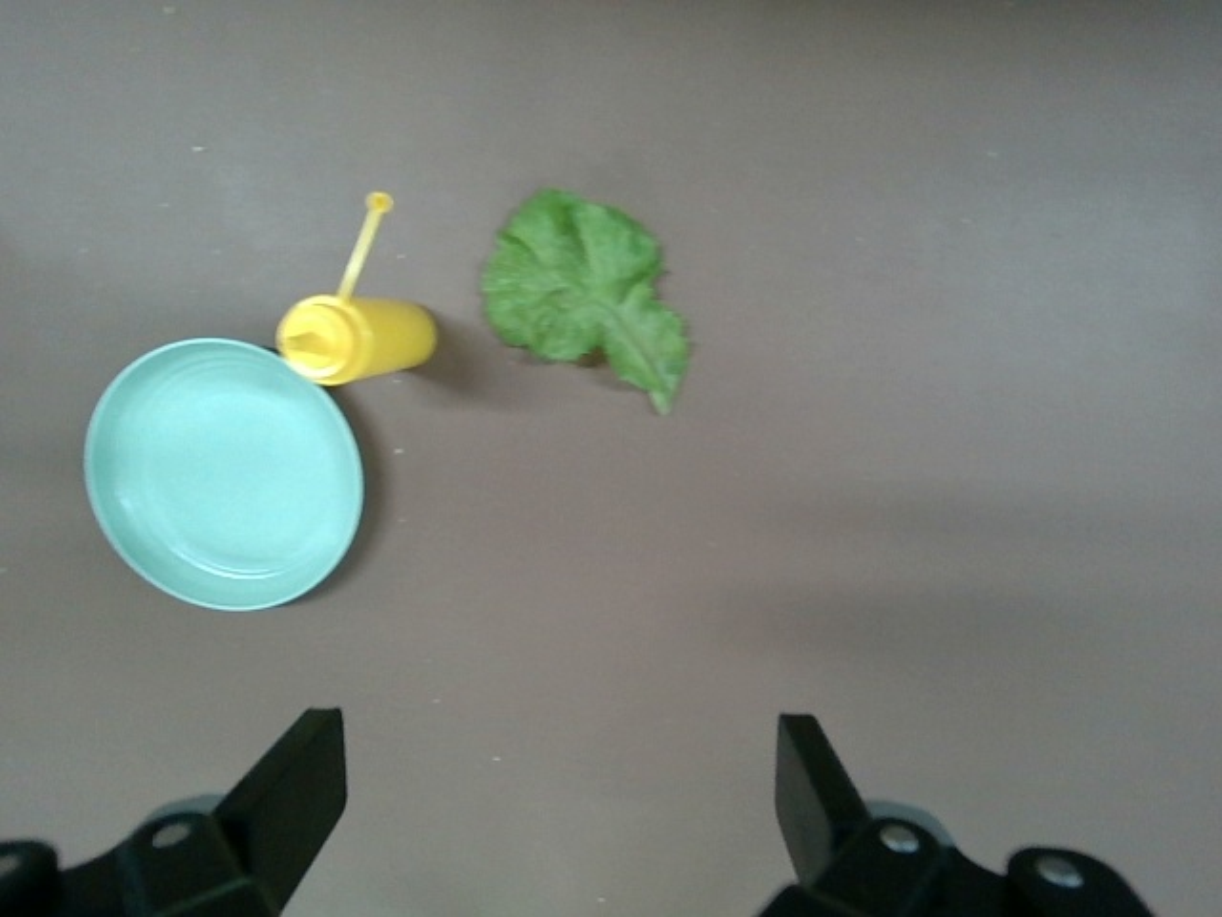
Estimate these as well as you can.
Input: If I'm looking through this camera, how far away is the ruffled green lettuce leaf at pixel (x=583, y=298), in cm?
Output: 51.0 centimetres.
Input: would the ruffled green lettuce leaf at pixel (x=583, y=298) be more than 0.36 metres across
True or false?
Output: False.
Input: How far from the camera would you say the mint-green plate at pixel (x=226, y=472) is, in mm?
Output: 542 millimetres.
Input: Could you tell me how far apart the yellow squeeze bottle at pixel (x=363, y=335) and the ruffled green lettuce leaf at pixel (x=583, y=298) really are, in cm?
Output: 16.7 centimetres.
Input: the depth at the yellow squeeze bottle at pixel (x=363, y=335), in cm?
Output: 39.5 centimetres.
